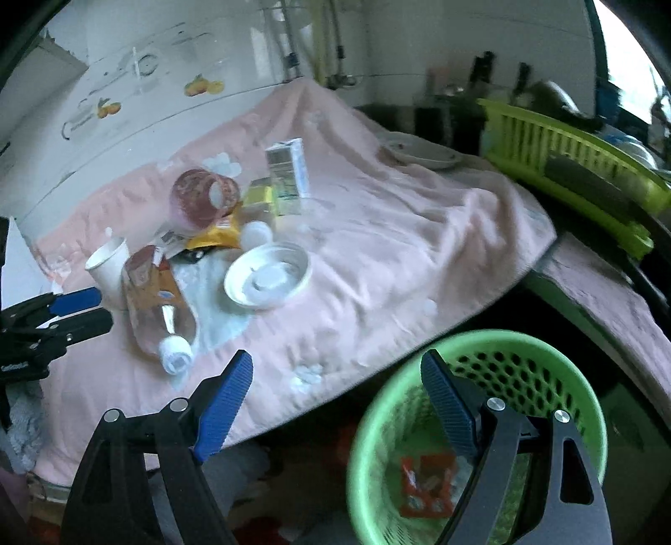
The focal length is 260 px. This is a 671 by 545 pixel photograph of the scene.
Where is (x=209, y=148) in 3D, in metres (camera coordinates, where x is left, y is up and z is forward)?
(0.291, 0.317, 0.488)

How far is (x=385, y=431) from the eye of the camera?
203 mm

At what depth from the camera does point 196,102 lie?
427mm

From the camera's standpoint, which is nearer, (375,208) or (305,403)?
(305,403)

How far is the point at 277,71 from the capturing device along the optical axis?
48.0 centimetres

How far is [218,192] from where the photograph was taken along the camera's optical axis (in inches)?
11.17

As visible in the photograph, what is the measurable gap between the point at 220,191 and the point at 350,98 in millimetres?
594

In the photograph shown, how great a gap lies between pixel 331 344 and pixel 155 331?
0.166 m

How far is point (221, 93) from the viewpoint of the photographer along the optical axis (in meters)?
0.446

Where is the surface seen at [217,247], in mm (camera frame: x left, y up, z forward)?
(168, 53, 341)

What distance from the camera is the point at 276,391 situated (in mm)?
241

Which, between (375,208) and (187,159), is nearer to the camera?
(375,208)

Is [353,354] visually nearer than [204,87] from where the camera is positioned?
Yes

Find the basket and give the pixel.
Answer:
(482, 343)

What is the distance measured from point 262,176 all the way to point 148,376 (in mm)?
466

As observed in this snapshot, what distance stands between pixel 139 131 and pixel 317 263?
0.547 m

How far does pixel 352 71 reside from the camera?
0.549 metres

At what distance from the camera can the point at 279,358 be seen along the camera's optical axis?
0.754 feet
